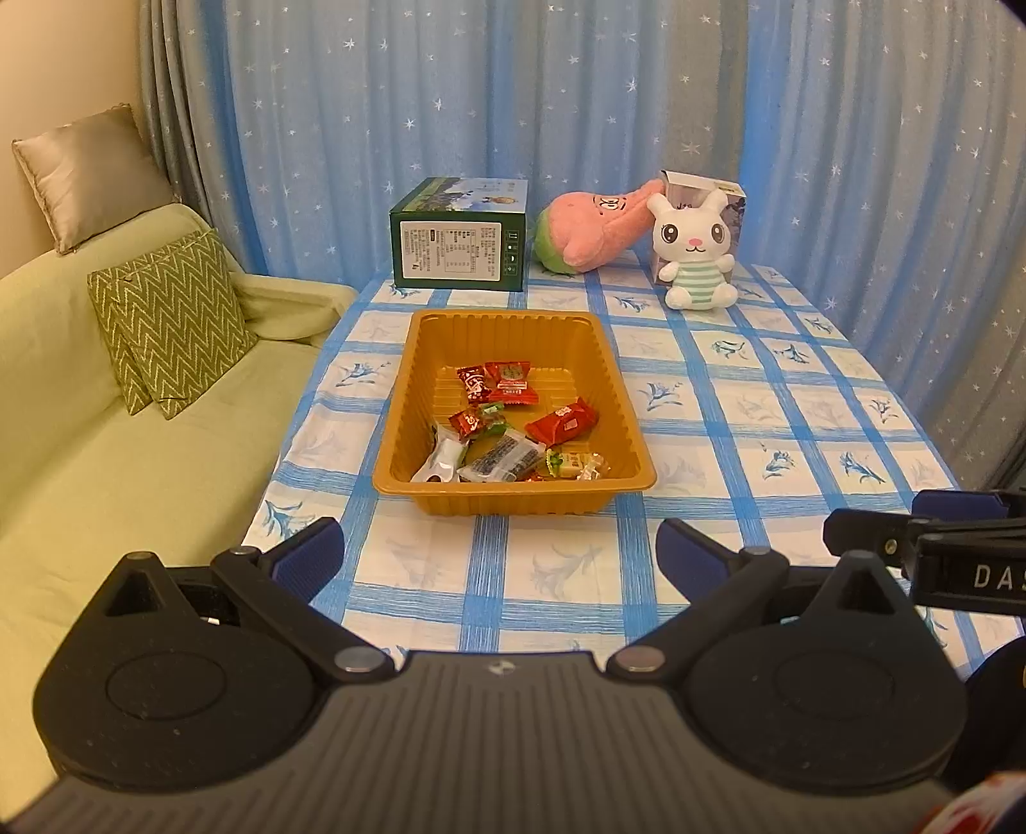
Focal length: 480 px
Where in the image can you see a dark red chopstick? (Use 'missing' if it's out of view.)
missing
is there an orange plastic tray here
yep
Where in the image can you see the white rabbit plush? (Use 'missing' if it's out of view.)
(696, 254)
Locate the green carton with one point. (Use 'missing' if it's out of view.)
(459, 235)
